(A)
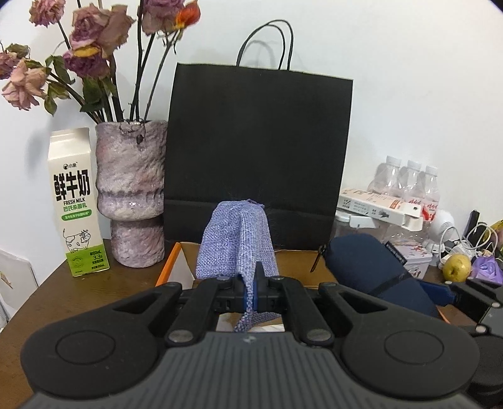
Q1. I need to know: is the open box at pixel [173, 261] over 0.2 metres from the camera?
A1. Yep

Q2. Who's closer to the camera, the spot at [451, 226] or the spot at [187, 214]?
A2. It's the spot at [187, 214].

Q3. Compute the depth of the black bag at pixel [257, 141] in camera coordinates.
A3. Its depth is about 0.307 metres.

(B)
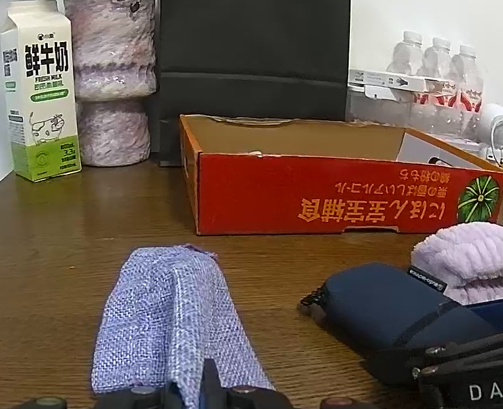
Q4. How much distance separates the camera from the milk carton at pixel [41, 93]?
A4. Roughly 0.476 metres.

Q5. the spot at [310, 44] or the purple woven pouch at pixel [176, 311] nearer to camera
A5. That's the purple woven pouch at pixel [176, 311].

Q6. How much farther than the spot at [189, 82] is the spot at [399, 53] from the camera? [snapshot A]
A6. It's 0.067 metres deeper.

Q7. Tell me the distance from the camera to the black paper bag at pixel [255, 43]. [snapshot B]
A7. Maybe 0.557 metres.

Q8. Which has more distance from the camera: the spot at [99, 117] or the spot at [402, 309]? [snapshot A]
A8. Probably the spot at [99, 117].

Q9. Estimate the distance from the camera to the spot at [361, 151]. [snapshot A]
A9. It's roughly 0.425 metres from the lens.

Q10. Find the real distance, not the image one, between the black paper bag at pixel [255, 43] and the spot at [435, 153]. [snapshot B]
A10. ~0.277 metres

